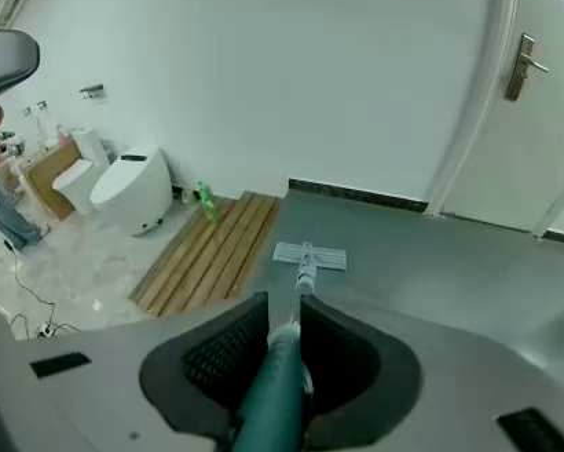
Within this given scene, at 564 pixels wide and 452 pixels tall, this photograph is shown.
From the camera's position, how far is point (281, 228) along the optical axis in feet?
4.414

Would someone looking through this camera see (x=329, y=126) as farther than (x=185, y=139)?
No

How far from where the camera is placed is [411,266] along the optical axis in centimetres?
112.5

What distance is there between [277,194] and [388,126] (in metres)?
0.987

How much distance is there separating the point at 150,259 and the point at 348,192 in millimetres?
1646

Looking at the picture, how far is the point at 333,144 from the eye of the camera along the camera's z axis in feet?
4.007

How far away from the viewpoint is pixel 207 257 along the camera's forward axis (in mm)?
1374

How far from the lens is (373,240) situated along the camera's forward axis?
1.261 m

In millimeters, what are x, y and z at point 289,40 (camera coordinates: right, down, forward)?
(42, -959, 827)

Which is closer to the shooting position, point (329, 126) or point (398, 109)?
point (398, 109)

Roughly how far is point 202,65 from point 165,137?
793 millimetres

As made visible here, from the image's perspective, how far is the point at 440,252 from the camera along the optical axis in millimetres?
1166

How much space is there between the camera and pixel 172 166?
5.977 ft

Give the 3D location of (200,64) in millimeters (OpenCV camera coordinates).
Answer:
(-534, -1017, 1030)

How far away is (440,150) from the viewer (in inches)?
40.34

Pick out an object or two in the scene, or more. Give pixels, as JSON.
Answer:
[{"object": "teal grip", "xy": [271, 396]}]

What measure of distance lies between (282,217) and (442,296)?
42.64 inches

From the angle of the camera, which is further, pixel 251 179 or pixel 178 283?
pixel 251 179
